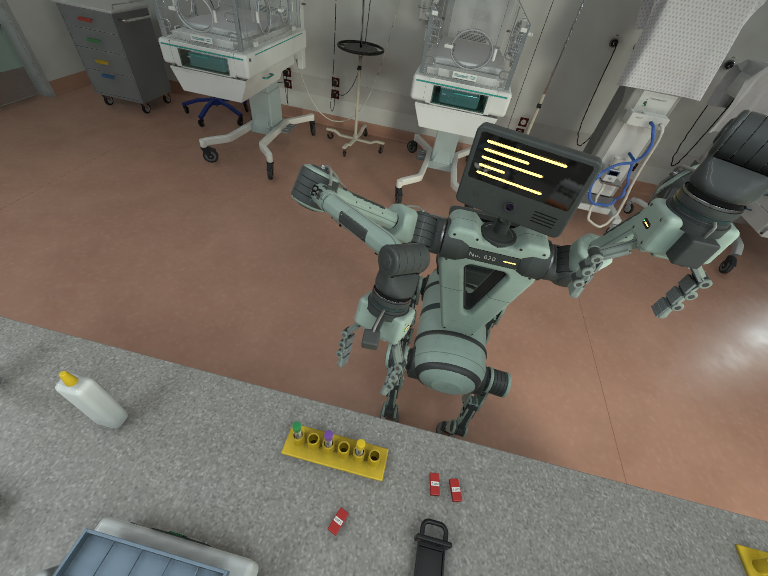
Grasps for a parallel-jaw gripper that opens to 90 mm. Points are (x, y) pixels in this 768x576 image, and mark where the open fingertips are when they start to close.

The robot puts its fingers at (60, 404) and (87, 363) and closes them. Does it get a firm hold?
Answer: Yes

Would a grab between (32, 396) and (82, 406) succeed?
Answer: No

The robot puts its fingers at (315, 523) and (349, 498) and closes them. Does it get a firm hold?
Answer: No

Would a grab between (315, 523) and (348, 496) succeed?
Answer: No

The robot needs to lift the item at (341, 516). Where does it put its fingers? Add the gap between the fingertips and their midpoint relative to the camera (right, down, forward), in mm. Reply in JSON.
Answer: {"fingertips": [[328, 513], [348, 529]], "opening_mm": 41, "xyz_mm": [-79, 404, 589]}

